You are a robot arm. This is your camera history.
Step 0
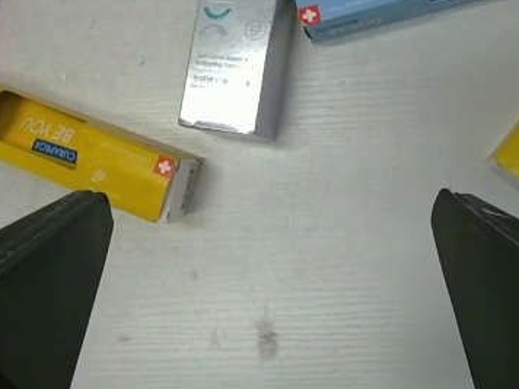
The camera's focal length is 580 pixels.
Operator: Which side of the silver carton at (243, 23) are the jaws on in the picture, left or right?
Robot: right
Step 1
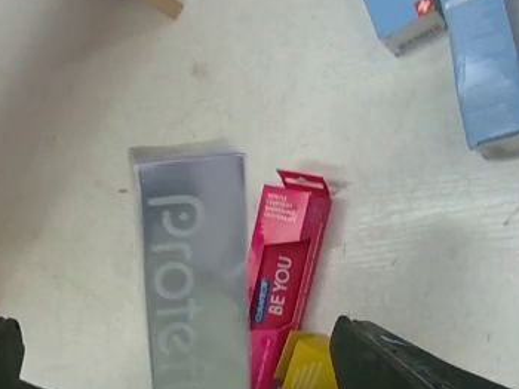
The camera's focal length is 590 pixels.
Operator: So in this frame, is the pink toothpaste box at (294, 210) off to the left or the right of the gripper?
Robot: right
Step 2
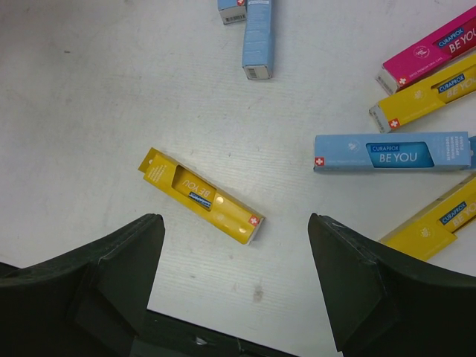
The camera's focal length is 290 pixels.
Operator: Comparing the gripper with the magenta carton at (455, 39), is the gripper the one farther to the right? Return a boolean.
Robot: false
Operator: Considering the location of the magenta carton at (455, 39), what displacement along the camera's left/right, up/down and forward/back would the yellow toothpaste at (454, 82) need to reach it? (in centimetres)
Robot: 1 to the right, 5 up, 1 forward
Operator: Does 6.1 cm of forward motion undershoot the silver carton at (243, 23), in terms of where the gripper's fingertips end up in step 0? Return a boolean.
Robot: true
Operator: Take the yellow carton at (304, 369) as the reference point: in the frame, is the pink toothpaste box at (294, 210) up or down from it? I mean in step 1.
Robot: up
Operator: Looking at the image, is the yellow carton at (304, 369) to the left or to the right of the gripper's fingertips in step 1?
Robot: right
